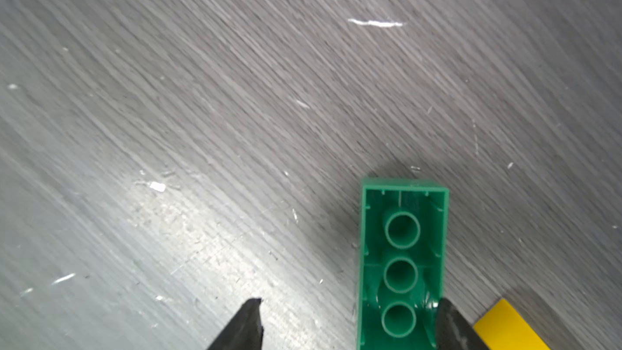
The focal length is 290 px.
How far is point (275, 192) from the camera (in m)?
0.128
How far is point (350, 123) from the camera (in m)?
0.127
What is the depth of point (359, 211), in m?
0.129
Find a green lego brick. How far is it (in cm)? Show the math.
Location: (422, 207)
Opposite edges: (359, 271), (442, 274)
Size in pixels = √((442 − 359)² + (274 − 271)²) = 83 px
Actual size ≈ 3.3 cm
Distance from the camera = focal length × actual size ÷ size in pixels = 290 × 3.3 ÷ 83 = 11.5 cm
